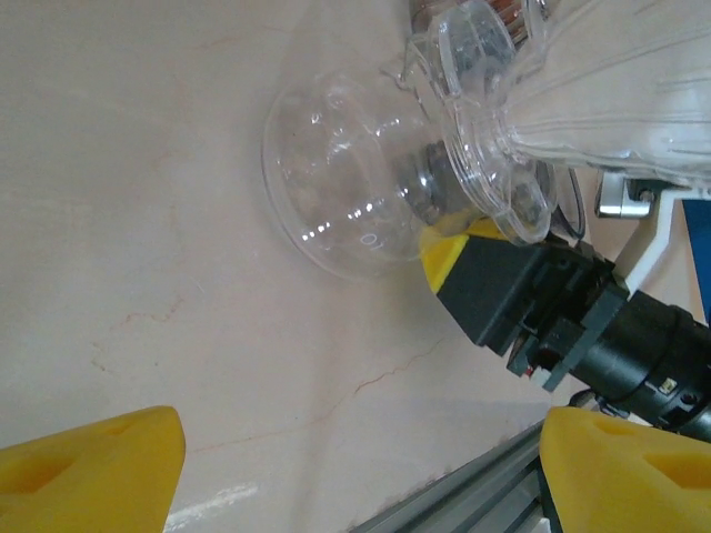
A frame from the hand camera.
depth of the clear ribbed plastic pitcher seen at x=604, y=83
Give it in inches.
5.9 in
